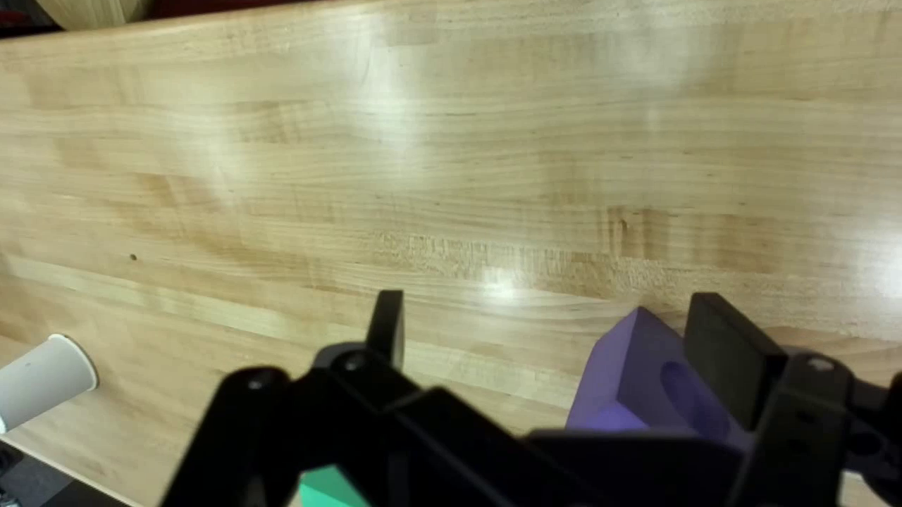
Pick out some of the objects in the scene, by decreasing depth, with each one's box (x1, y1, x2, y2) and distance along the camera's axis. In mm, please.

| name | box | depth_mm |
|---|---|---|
| white paper cup | [0, 334, 98, 433] | 576 |
| purple block | [567, 307, 751, 450] | 222 |

